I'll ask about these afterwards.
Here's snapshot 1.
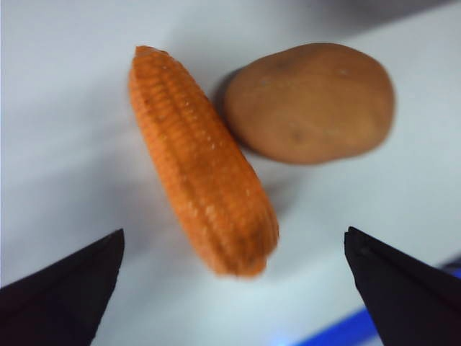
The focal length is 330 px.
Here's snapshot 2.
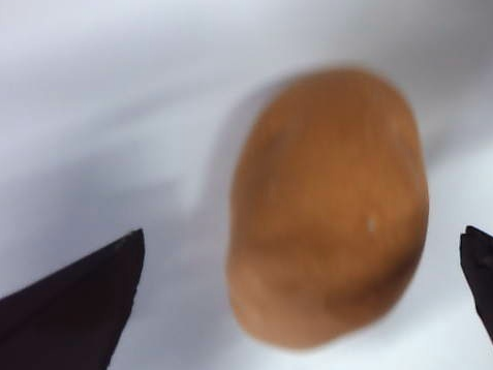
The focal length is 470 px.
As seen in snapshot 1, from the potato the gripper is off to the left.
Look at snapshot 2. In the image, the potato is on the right.
